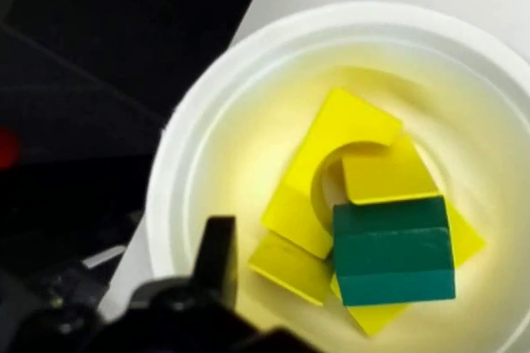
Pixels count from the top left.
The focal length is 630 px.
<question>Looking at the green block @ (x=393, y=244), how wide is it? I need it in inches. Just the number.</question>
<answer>1.6</answer>
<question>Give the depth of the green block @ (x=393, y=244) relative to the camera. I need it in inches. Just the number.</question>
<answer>8.6</answer>
